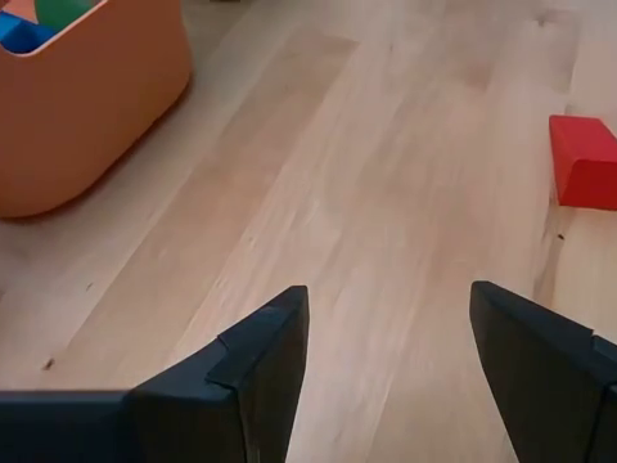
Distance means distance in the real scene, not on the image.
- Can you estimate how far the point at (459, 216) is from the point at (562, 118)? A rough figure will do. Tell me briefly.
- Close to 9 cm.
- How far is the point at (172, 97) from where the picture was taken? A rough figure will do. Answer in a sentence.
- Its depth is about 26 cm.
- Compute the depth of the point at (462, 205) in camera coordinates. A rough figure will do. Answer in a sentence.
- The point at (462, 205) sits about 21 cm away.
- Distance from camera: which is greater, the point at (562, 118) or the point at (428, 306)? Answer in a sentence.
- The point at (562, 118) lies farther out.
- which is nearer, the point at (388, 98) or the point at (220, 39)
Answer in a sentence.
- It's the point at (388, 98).
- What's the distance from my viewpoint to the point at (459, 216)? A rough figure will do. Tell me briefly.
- About 20 cm from the camera.
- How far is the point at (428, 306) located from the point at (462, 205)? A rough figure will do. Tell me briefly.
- Around 6 cm, point to point.
